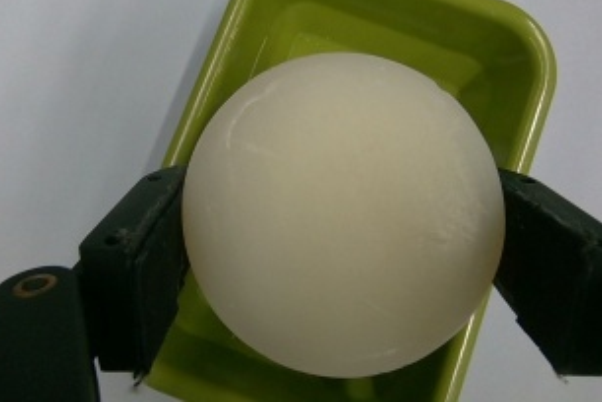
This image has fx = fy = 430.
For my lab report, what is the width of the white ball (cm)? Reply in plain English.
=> In reality, the white ball is 6.0 cm wide.
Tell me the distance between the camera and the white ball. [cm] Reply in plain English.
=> The camera is separated from the white ball by 7.6 cm.
